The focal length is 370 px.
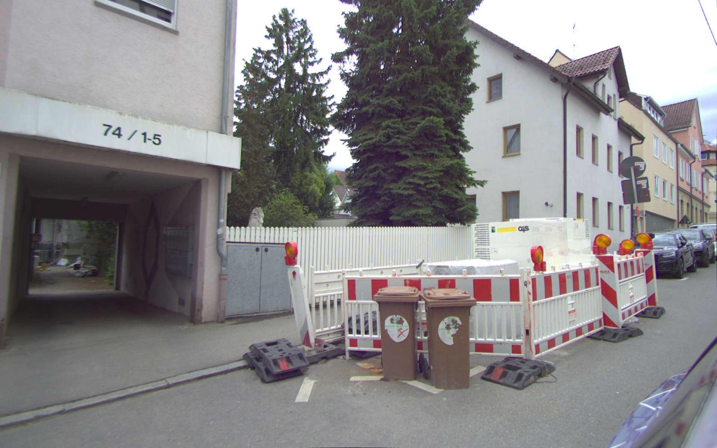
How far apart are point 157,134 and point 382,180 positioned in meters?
6.89

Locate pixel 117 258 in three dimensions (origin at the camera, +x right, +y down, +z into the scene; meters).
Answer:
(-8.22, 1.28, 12.87)

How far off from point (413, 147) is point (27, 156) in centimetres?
877

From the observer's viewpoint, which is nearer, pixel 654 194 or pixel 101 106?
pixel 101 106

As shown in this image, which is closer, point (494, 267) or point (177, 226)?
point (494, 267)

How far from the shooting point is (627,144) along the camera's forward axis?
2072cm

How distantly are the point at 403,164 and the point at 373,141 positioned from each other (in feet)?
3.75

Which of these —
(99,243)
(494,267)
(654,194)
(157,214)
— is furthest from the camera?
(654,194)

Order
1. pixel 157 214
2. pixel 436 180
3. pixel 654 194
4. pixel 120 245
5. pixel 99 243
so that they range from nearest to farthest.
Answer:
pixel 157 214 → pixel 436 180 → pixel 120 245 → pixel 99 243 → pixel 654 194

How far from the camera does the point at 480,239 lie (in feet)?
20.6

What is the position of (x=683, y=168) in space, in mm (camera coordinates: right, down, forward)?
(28206, -4230, 31675)

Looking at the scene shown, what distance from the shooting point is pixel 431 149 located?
35.1 feet

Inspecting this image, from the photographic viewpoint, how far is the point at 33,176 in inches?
290

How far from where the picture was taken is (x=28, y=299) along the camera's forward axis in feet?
33.1

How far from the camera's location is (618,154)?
1966cm

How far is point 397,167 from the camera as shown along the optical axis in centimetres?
1114

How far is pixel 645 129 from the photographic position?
2420 cm

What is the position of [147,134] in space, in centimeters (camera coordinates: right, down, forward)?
(-289, -115, 520)

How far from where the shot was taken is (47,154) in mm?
4798

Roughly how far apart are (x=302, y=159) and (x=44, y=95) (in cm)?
2540

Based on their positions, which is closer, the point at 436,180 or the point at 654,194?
the point at 436,180

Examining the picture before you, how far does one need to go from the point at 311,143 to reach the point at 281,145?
3096 millimetres

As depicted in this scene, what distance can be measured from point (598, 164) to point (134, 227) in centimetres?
1955
